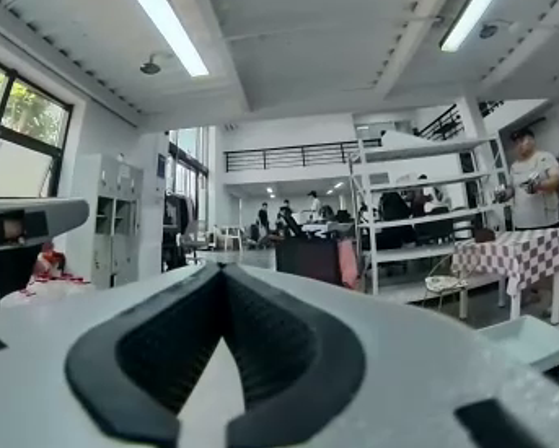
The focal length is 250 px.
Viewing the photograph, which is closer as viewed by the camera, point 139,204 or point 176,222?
point 139,204

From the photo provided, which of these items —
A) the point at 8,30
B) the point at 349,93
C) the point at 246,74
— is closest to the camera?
the point at 8,30

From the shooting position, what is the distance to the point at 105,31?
145.4 cm

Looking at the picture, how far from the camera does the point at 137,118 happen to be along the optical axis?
324.9 centimetres

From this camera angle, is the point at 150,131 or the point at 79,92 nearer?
the point at 79,92

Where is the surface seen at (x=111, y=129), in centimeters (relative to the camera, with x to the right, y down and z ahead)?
(-239.0, -124.8, 279.2)

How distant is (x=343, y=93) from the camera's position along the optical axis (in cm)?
333.3

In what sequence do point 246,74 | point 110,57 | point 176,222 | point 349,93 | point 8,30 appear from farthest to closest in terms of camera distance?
point 176,222 → point 349,93 → point 246,74 → point 110,57 → point 8,30

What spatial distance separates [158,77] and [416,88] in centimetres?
382.8

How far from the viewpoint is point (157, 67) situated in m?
1.725

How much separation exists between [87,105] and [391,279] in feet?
15.338

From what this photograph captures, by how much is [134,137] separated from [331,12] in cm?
341.2

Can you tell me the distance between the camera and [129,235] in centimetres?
278.3

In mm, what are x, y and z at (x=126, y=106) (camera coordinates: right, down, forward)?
(-2288, -1678, 2912)

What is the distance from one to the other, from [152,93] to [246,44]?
5.407ft

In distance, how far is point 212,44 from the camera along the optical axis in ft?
6.500

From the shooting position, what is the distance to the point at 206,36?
1.842 metres

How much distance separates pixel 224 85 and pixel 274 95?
80.8cm

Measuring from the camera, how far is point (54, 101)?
6.451 feet

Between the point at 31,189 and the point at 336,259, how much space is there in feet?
10.859

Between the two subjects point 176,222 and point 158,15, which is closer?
point 158,15

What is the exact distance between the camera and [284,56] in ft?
7.699

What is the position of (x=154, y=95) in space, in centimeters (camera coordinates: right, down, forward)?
(-174.6, -176.0, 281.0)
